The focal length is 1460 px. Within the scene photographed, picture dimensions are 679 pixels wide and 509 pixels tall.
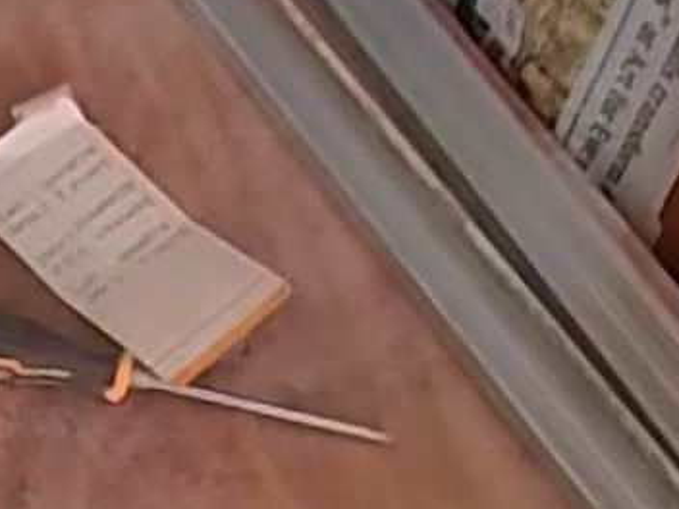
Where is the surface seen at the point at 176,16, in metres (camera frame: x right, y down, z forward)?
(-0.095, -0.139, 0.858)

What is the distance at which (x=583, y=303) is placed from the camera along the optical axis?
0.76 meters

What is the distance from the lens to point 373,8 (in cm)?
86.9

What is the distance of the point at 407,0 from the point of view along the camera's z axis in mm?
871

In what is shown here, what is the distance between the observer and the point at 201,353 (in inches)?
27.70

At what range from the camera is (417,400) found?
724 mm

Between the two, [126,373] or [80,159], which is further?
[80,159]

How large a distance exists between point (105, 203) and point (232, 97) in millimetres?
104

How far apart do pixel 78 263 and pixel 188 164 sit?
83mm

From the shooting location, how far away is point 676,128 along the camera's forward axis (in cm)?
76.0

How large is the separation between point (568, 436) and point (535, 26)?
0.23 metres

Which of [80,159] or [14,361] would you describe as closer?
[14,361]

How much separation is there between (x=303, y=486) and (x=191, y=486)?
0.175ft

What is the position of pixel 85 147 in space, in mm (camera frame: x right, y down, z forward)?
(-135, -57, 778)

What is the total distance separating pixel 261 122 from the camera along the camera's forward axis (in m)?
0.81

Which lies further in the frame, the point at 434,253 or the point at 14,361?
the point at 434,253

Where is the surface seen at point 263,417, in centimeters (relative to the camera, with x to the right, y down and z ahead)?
(-3.7, 7.9, 70.4)

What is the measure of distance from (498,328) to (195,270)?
0.514 ft

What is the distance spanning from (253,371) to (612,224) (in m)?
0.22

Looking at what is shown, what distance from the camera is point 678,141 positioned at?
76.7cm

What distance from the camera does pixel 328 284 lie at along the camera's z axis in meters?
0.75
